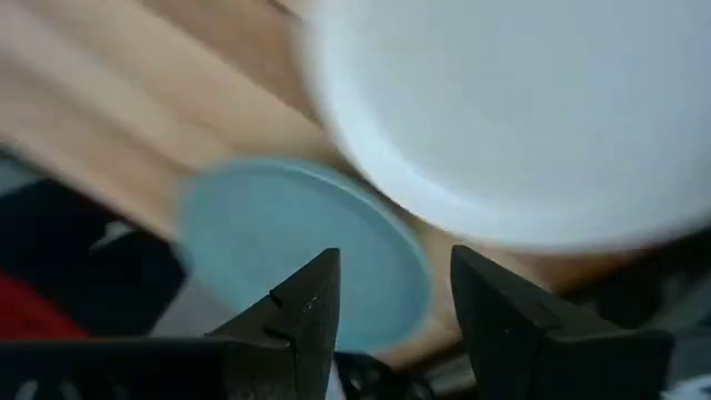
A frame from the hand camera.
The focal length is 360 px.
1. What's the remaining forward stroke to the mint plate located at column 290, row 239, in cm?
about 12.3 centimeters
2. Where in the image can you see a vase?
vase not visible
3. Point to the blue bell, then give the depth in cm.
not in frame
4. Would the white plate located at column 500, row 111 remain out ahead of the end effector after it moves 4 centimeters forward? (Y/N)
Y
